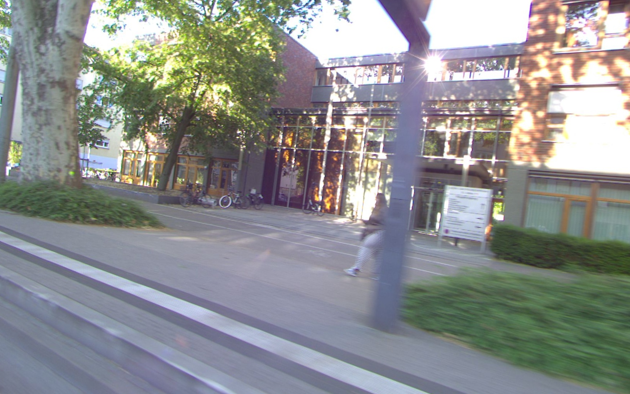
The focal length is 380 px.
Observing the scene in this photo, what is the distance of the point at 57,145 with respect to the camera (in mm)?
8931

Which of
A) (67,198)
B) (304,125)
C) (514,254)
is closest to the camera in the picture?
(67,198)

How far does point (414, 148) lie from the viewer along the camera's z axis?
3636 millimetres

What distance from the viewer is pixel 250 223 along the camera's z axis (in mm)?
15012

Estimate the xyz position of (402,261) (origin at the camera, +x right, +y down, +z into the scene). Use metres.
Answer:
(0.83, 0.59, 3.62)

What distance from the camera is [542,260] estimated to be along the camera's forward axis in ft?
39.0

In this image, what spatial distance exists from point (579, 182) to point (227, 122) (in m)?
19.9

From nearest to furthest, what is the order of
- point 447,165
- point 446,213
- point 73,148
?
point 73,148, point 446,213, point 447,165

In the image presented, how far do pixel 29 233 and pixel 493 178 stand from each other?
69.8 ft

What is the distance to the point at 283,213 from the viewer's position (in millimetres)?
22624

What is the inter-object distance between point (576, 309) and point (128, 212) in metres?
9.24

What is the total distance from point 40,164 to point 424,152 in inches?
361

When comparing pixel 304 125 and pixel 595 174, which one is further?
pixel 304 125

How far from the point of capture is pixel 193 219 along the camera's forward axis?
14209mm

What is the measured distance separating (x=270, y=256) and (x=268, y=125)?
16.8 m

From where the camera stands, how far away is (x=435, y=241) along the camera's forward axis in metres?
16.4

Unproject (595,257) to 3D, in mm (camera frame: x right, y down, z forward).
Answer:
(9333, 1933, 12719)

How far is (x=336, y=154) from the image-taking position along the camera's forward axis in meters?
32.0

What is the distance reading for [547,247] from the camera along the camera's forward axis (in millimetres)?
11760

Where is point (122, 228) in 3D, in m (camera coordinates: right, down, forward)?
(-4.50, 0.71, 8.87)

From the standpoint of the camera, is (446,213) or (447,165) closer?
(446,213)

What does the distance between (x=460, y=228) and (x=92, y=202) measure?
38.4 ft

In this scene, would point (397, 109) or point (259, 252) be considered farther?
point (259, 252)
